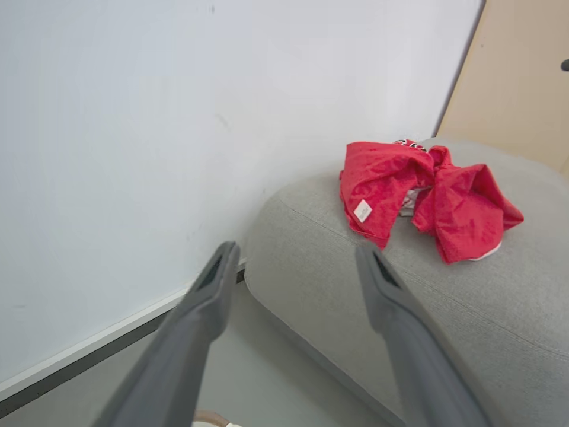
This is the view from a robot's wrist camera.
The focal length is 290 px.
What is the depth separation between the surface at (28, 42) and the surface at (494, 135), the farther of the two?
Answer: 101.6 centimetres
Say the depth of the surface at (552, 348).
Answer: 31.6 centimetres
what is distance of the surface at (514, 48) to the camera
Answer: 118.3 centimetres
